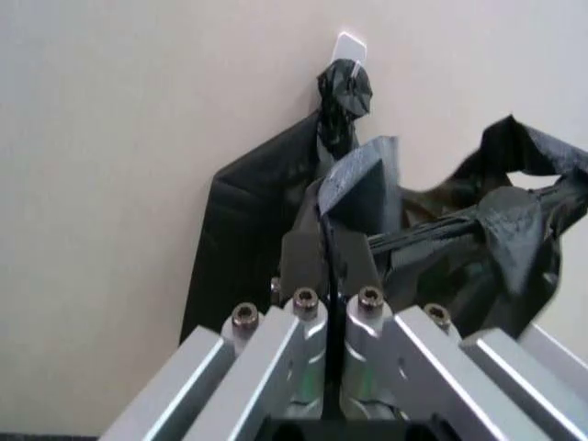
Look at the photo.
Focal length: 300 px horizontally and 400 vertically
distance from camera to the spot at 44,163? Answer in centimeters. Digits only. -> 37.6
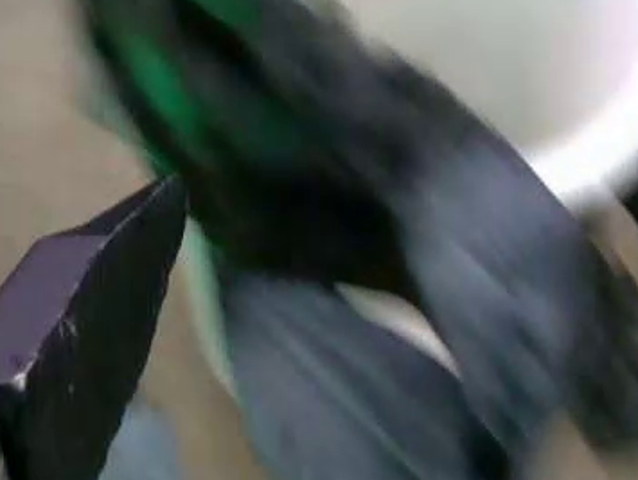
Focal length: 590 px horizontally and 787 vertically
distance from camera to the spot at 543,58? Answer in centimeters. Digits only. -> 33.1
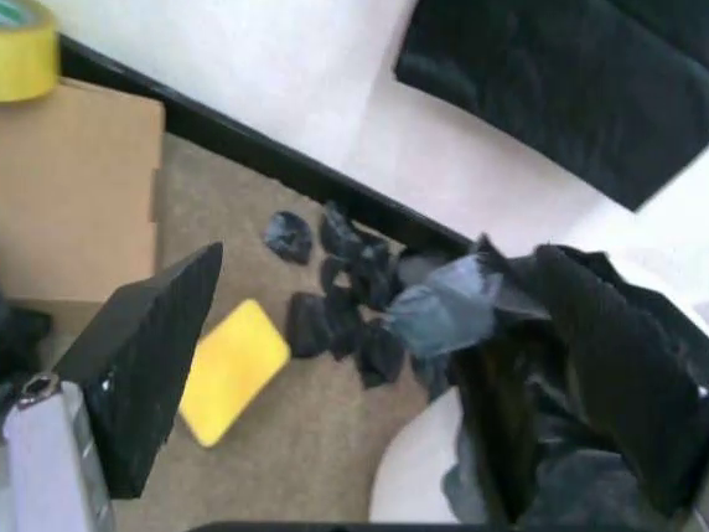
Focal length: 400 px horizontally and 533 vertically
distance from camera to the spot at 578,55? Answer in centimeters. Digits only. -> 35.2
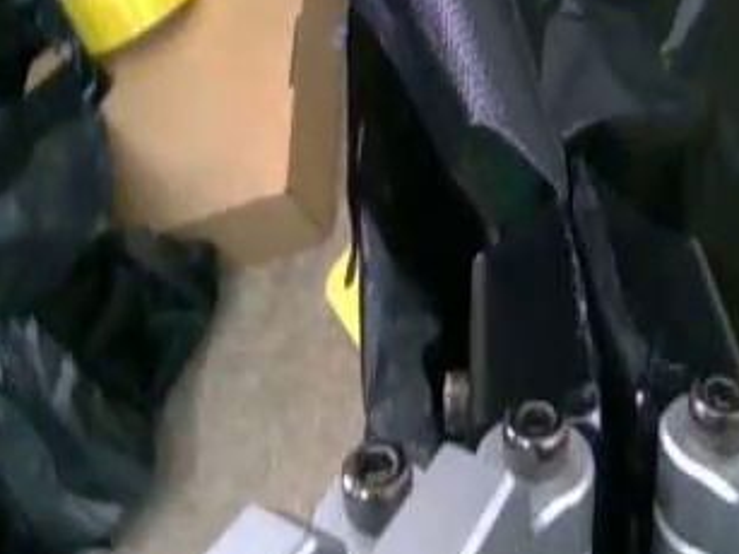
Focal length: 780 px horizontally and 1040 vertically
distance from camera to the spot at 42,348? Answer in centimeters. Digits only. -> 51.5
